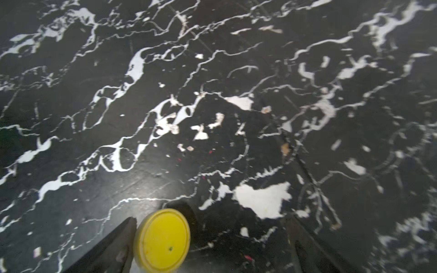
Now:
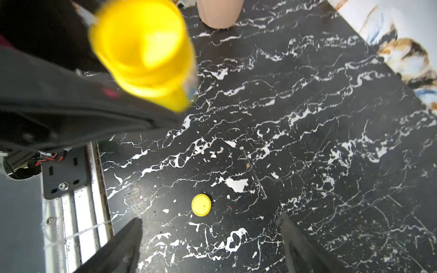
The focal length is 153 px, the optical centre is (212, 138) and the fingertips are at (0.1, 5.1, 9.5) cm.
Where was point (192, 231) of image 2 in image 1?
out of view
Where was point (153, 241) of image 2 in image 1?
out of view
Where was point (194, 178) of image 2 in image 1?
[160, 194]
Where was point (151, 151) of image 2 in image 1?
[58, 140]
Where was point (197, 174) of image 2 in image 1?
[166, 184]
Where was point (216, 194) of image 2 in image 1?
[213, 228]
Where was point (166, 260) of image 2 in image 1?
out of view
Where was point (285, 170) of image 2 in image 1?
[380, 151]
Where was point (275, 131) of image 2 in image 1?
[343, 62]
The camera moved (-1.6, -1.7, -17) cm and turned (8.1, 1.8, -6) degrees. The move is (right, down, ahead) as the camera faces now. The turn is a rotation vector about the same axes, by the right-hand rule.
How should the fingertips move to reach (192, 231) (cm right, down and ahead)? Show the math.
In image 1: out of view, so can't triangulate
Depth ≈ 25.1 cm
Right of the camera ≈ -3.2 cm
Down from the camera ≈ 14.3 cm
From the fingertips = (right, down, depth) - fingertips = (-3.2, 14.3, 25.1) - (0.1, 5.1, 9.5) = (-3.3, 9.2, 15.6) cm
If I closed now, would that point be between the fingertips? no
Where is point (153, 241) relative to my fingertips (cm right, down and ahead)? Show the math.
In image 1: out of view, so can't triangulate
Depth ≈ 24.5 cm
Right of the camera ≈ -9.3 cm
Down from the camera ≈ 15.4 cm
From the fingertips = (right, down, depth) - fingertips = (-9.3, 15.4, 24.5) - (0.1, 5.1, 9.5) = (-9.4, 10.3, 15.0) cm
If I closed now, would that point be between the fingertips? no
